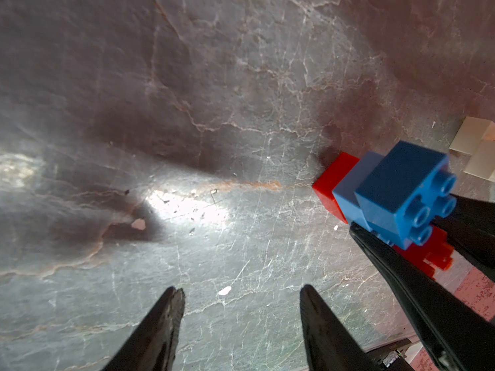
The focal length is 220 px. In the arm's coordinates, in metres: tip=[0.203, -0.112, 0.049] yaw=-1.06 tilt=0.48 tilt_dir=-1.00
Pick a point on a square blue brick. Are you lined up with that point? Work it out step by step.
Square blue brick: pixel (402, 194)
Going straight down, the gripper lands at: (208, 238)
Gap right in the image ≈ 0.065 m
Gap up in the image ≈ 0.039 m
Image right, in the arm's axes = (cos(yaw), sin(yaw)) = (cos(-1.06), sin(-1.06)) = (0.489, -0.872)
Image up, in the arm's axes = (-sin(yaw), cos(yaw)) = (0.872, 0.489)
Move = gap right × image right + gap up × image up = 0.065 × (0.489, -0.872) + 0.039 × (0.872, 0.489) = (0.066, -0.038) m
Target = tip + move = (0.203, -0.112) + (0.066, -0.038) = (0.269, -0.150) m
Distance to move = √(0.066² + (-0.038)²) = 0.076 m
Lined up (within 0.02 m)? 0.076 ≥ 0.02, so no
